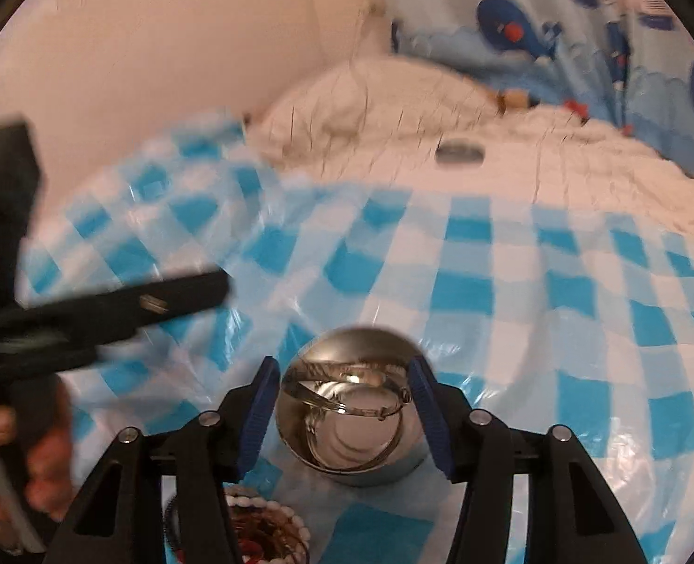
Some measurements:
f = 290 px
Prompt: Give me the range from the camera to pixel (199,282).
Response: 10.1 cm.

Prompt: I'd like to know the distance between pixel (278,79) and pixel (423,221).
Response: 76.5 cm.

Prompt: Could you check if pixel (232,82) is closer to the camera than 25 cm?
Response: No.

